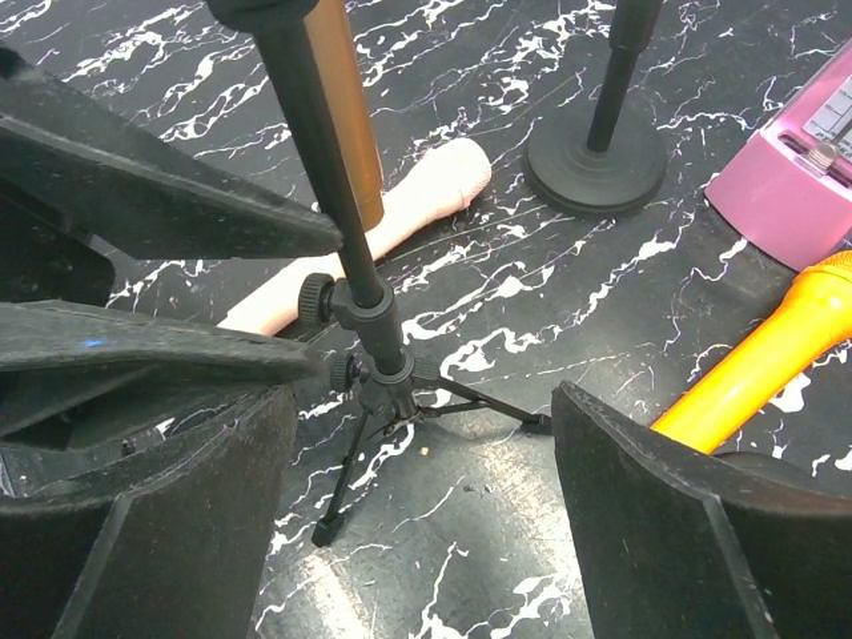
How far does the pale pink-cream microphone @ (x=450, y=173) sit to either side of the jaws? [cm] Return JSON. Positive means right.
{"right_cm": 1.8}
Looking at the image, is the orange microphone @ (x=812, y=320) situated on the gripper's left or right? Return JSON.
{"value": "right"}
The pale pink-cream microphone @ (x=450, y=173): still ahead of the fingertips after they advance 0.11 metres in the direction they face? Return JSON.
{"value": true}
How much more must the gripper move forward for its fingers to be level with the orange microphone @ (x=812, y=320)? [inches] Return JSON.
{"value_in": 4.8}
